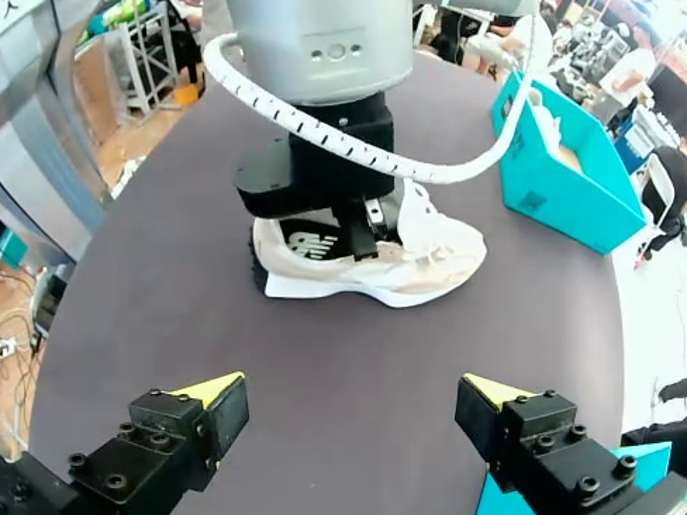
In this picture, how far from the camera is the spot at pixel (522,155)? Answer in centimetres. about 43.0 centimetres
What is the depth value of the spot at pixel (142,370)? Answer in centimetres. about 28.0 centimetres
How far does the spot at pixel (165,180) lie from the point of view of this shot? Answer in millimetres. about 410 millimetres
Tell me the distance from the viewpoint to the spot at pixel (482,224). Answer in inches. about 17.4 inches
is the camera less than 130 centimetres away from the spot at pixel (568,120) yes
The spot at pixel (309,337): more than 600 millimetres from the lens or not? no
